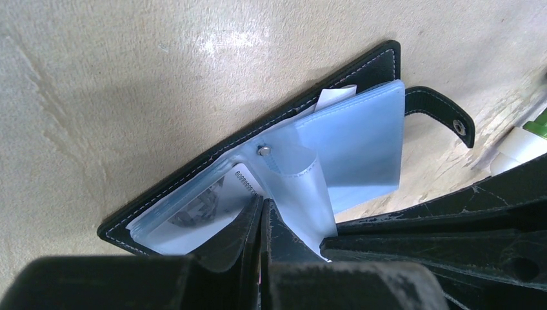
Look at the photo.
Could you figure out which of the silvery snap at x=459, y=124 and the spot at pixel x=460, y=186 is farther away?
spot at pixel x=460, y=186

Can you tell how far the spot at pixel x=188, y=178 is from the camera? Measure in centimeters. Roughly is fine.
12

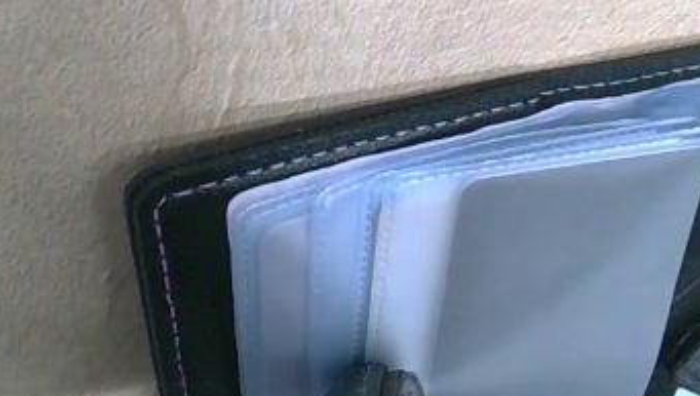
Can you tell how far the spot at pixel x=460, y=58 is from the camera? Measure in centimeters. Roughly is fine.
12

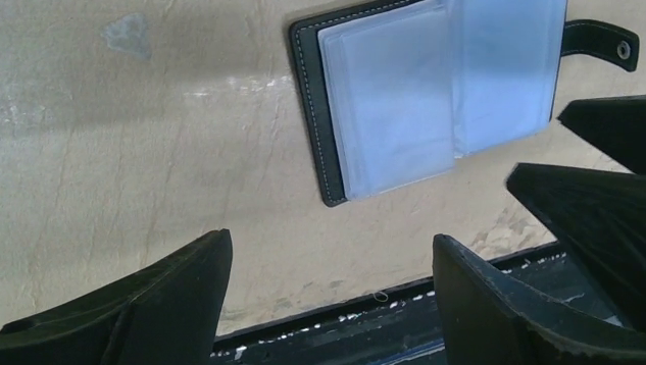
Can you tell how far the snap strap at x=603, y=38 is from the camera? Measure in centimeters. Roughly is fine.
24

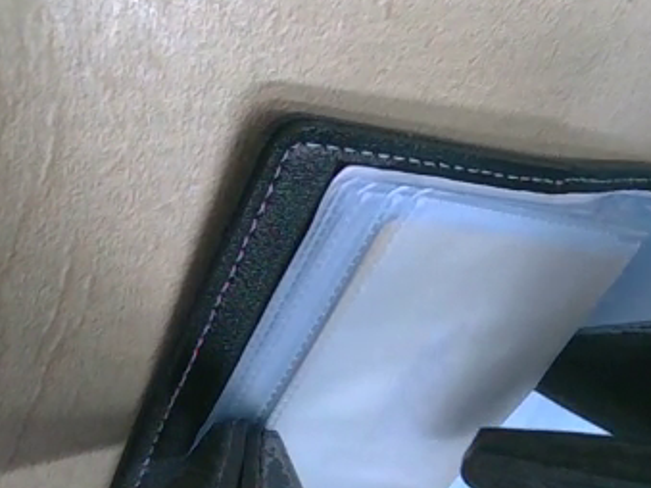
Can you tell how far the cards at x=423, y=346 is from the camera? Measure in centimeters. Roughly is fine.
15

